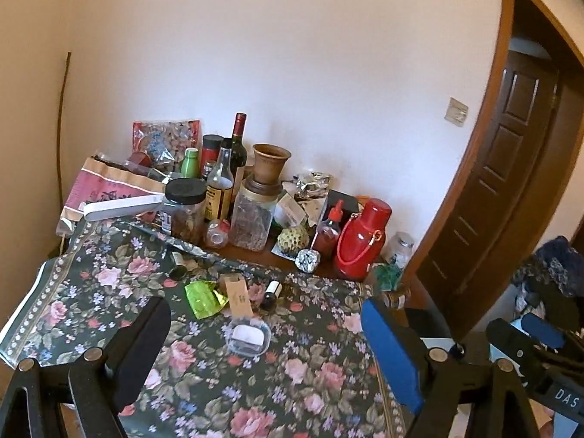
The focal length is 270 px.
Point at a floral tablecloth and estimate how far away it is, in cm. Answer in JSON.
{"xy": [248, 404], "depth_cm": 33.4}
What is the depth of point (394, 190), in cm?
86.2
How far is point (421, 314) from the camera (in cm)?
156.2
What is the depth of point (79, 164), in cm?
86.0
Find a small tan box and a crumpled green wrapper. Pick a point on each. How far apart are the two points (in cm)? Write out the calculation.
Small tan box: pixel (237, 296), depth ≈ 47.7 cm
Crumpled green wrapper: pixel (205, 298), depth ≈ 46.9 cm
Offset in the image plane ≈ 6.0 cm
Depth offset = 47.7 − 46.9 = 0.8 cm
Straight-line distance = √(offset in the image plane² + depth offset²) = √(6.0² + 0.8²) = 6.1 cm
